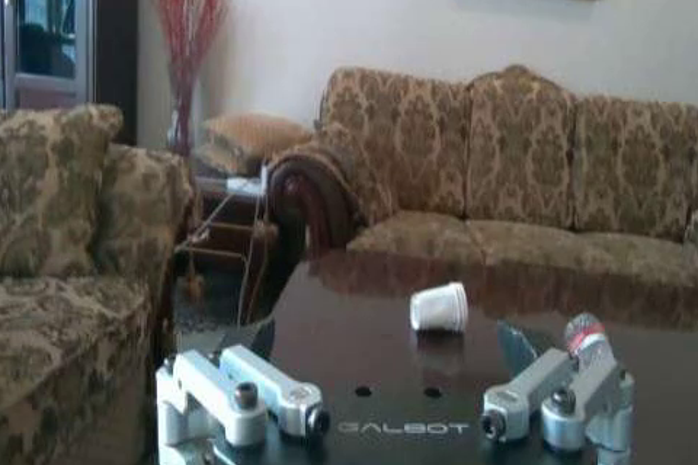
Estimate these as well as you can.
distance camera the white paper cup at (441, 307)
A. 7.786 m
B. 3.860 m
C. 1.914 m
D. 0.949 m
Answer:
D. 0.949 m
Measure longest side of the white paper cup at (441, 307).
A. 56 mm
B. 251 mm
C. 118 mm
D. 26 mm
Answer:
C. 118 mm
